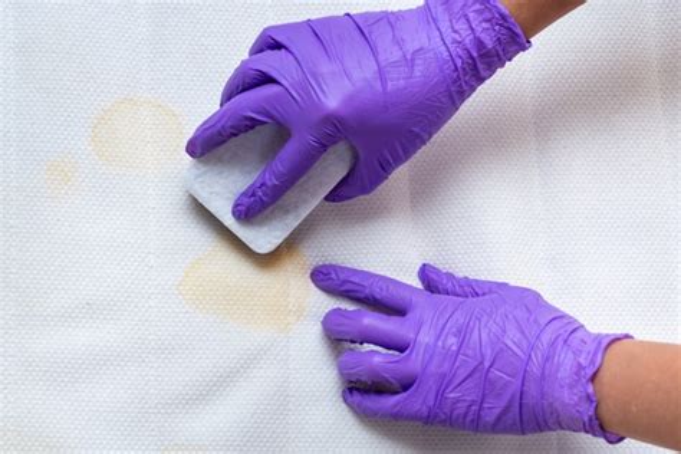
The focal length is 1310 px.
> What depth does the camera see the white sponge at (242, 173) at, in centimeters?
82.3 cm.
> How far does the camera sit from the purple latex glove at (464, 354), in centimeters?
79.8 cm.
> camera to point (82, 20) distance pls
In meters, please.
0.846 m.
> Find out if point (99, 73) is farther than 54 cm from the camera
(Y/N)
Y.
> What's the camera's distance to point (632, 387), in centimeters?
76.2 cm.
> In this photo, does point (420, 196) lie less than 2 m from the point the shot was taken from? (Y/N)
Y.
